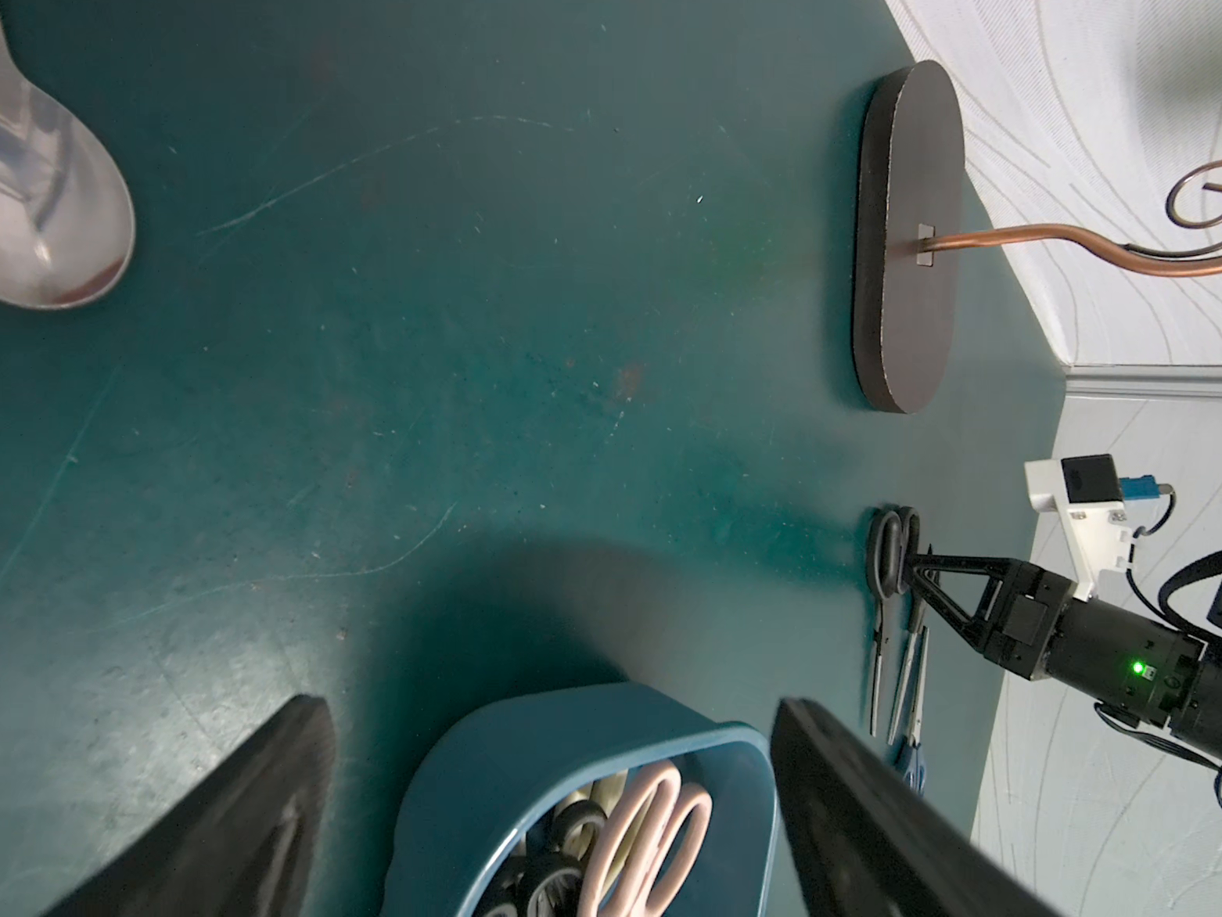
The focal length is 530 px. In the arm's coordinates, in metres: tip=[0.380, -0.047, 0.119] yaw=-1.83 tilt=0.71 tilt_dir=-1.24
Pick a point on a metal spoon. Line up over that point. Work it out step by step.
Metal spoon: at (22, 191)
Going straight down, the gripper lands at: (375, 565)
Gap right in the picture: about -0.077 m
Gap up in the picture: about 0.098 m
Picture right, in the arm's axes = (cos(yaw), sin(yaw)) = (cos(-1.83), sin(-1.83)) = (-0.256, -0.967)
Picture up, in the arm's axes = (-sin(yaw), cos(yaw)) = (0.967, -0.256)
Move = gap right * picture right + gap up * picture up = -0.077 * (-0.256, -0.967) + 0.098 * (0.967, -0.256) = (0.114, 0.049) m
New position = tip + move = (0.380, -0.047) + (0.114, 0.049) = (0.494, 0.002) m
Distance to move = sqrt(0.114^2 + 0.049^2) = 0.124 m
Lined up already (within 0.02 m)? 0.124 >= 0.02, so no
